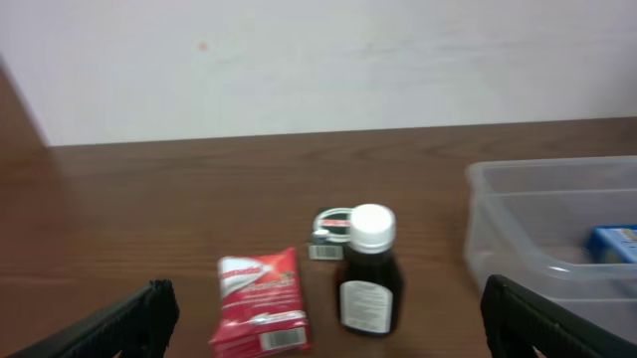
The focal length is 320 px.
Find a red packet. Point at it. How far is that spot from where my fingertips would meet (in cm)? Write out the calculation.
Where the fingertips would meet: at (318, 293), depth ≈ 9.5 cm
Red packet: at (261, 313), depth ≈ 24.1 cm
Ahead = object depth − fingertip depth = 24.1 − 9.5 = 14.6 cm
Right of the fingertips ≈ -4.4 cm
Down from the fingertips ≈ 6.7 cm
Straight-line distance = √(ahead² + right² + down²) = √(14.6² + (-4.4)² + 6.7²) = 16.7 cm
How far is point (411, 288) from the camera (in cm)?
29.8
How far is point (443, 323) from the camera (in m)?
0.27
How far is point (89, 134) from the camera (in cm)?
62.5
